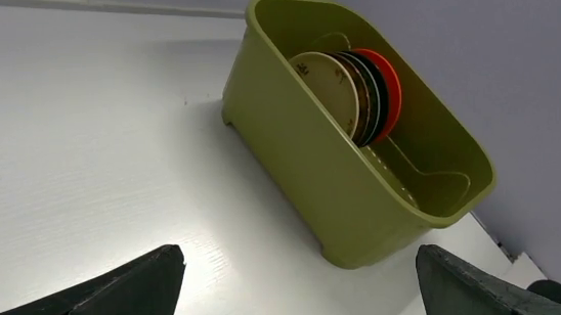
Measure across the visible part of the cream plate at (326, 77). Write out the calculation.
Real span: about 11.5 cm
Opposite edges: (306, 52), (357, 117)
Apparent span = sqrt((357 - 306)^2 + (117 - 52)^2) = 83 px
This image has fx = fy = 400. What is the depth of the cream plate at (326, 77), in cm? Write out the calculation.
Distance from the camera = focal length * real span / apparent span = 400 * 11.5 / 83 = 55.4 cm
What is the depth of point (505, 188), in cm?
80.7
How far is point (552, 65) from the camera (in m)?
0.695
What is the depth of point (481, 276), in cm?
10.8
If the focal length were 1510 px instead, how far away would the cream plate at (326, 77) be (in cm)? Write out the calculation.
Distance from the camera = focal length * real span / apparent span = 1510 * 11.5 / 83 = 209.2 cm
